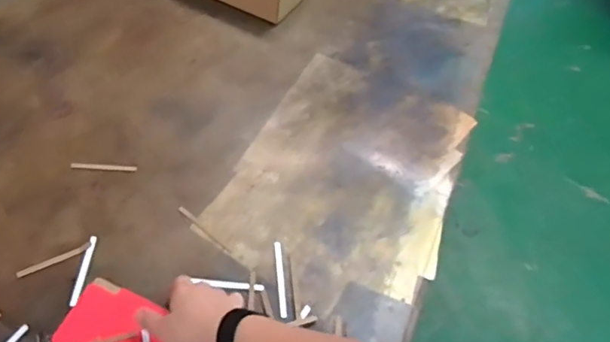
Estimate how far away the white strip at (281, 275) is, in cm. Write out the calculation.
Opposite edges: (277, 240), (285, 319)
True size ≈ 9.9 cm
Apparent size = √((285 - 277)² + (319 - 240)²) = 79 px
Focal length ≈ 490 px
Distance = focal length × true size / apparent size = 490 × 9.9 / 79 = 61.4 cm
